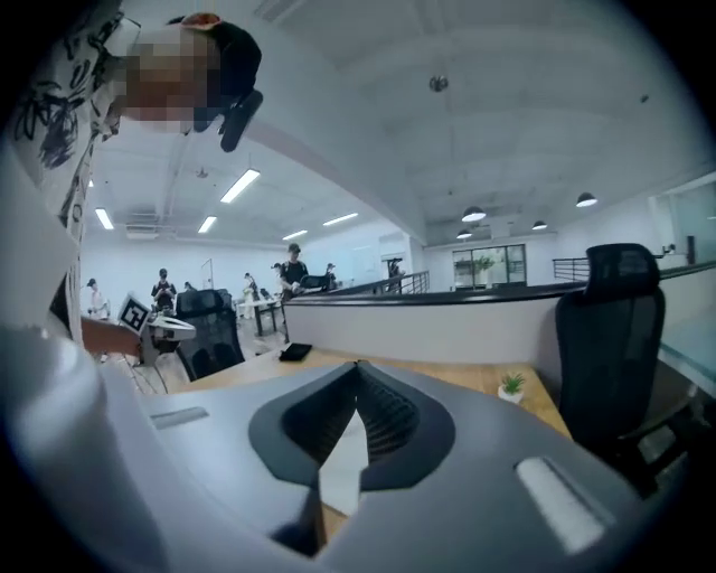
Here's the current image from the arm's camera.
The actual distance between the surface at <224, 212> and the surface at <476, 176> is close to 7.1 meters.
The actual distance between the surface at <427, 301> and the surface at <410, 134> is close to 3.3 meters.
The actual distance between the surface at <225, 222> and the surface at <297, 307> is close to 5.9 meters.
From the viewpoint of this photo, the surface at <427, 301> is 0.6 meters away.
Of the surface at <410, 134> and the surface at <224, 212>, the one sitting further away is the surface at <224, 212>.
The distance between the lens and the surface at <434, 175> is 3.6 meters.
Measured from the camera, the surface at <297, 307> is 1.0 meters away.
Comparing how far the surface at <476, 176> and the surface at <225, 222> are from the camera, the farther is the surface at <225, 222>.
